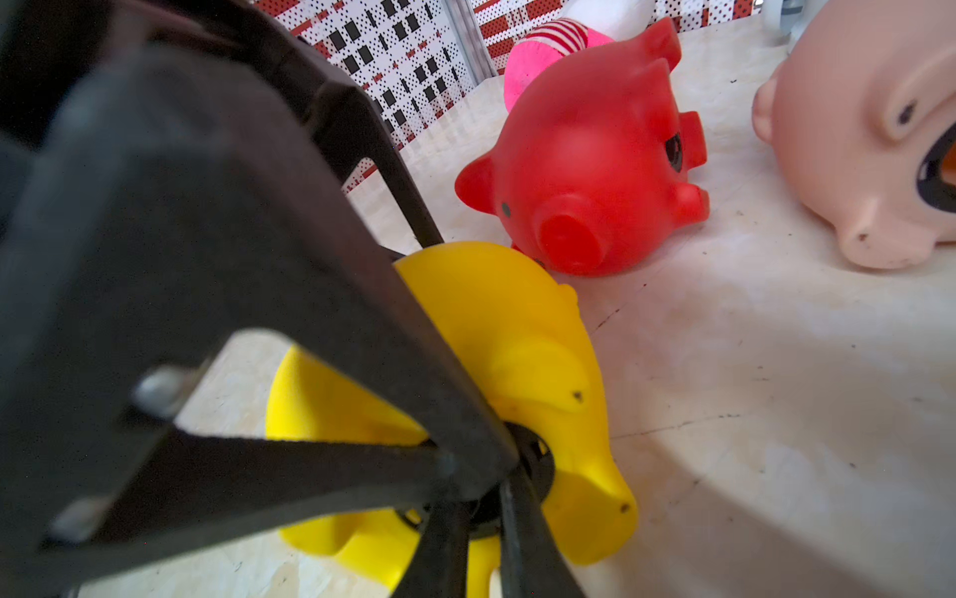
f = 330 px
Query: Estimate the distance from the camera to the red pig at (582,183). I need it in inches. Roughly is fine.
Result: 6 in.
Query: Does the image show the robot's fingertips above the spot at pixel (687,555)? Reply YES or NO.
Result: YES.
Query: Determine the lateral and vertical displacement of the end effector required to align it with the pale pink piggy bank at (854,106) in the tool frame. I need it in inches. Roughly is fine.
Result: Right 5 in and up 4 in.
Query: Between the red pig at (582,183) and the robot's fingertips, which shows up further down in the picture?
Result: The robot's fingertips.
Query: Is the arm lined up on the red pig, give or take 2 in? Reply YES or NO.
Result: NO.
